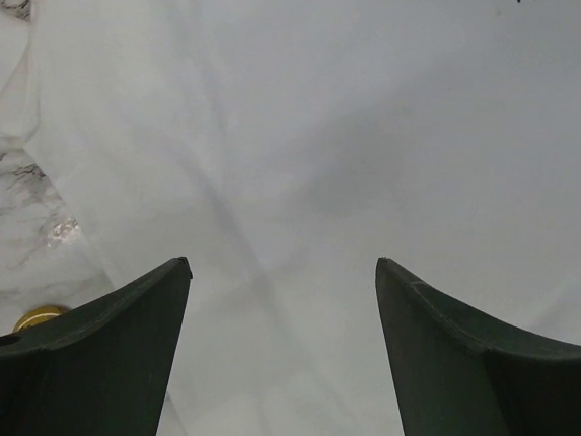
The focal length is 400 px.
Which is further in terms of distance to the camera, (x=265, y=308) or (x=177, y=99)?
(x=265, y=308)

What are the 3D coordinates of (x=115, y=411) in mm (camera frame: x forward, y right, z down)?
(91, -40, 45)

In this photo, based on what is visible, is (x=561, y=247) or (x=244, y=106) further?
(x=561, y=247)

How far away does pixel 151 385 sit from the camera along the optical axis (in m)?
0.113

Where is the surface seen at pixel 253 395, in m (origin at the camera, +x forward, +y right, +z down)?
(0.273, -0.025, 0.123)

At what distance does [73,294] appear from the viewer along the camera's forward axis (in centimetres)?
25.5

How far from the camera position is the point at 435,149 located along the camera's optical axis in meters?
0.260

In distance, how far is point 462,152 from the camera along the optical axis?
0.859 feet

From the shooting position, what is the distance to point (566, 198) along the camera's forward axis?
0.892ft

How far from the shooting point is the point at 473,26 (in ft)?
0.824

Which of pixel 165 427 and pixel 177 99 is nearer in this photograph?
pixel 177 99

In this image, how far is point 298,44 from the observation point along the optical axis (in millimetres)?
244

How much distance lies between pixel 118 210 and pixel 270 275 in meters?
0.104

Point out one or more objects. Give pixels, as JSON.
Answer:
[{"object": "tiny gold disc", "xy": [40, 317]}]

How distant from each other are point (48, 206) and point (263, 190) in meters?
0.133

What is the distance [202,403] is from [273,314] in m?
0.079

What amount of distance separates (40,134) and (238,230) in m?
0.133

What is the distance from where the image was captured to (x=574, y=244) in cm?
27.7
